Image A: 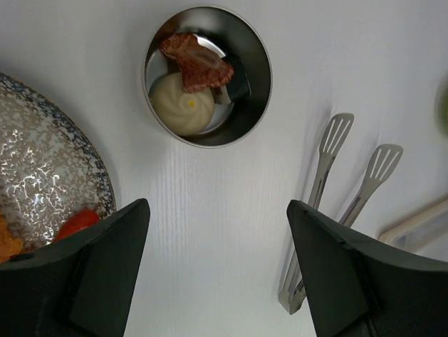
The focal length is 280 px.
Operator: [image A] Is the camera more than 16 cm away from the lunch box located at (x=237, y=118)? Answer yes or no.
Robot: yes
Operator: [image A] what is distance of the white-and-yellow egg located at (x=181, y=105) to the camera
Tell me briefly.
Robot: 24.6 cm, roughly.
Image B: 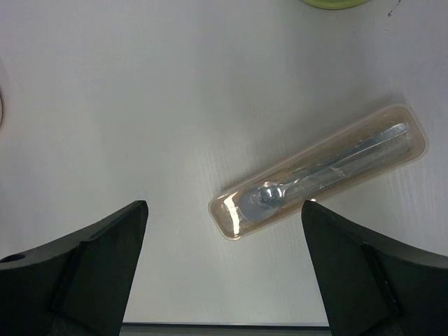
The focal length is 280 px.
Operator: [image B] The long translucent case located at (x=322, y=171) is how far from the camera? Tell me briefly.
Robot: That's 25.4 cm.
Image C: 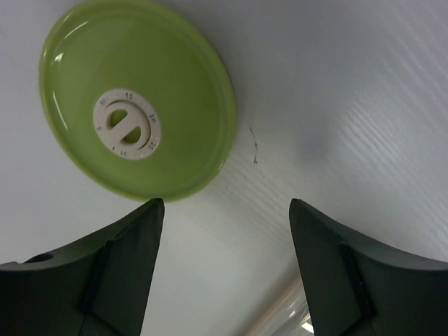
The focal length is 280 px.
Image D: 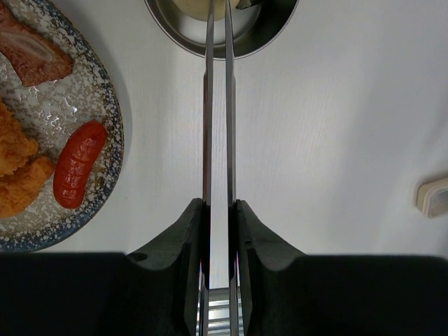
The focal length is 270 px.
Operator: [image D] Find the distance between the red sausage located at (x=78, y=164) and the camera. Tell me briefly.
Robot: Maybe 24.1 cm.
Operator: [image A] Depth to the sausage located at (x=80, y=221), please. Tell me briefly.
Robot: Depth: 23.9 cm.
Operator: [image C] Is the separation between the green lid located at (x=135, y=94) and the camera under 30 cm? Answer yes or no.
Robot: yes
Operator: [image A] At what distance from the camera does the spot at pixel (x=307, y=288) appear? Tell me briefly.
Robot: 11.9 cm, roughly.
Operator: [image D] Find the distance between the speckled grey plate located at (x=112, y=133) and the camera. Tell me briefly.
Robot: It's 25.4 cm away.
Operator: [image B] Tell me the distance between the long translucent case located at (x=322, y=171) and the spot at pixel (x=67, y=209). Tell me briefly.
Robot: Roughly 34.1 cm.
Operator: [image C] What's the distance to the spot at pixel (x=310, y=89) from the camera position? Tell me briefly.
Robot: Its depth is about 14.4 cm.
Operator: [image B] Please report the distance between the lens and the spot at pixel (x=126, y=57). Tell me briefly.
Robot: 30.0 cm from the camera.
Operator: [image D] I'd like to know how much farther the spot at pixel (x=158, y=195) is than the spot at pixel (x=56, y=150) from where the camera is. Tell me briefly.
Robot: About 4.9 cm further away.
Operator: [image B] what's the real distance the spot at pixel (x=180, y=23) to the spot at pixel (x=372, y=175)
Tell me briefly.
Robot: Straight line: 23.6 cm.
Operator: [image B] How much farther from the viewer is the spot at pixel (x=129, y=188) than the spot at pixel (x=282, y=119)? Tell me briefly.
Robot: Looks like 7.3 cm.
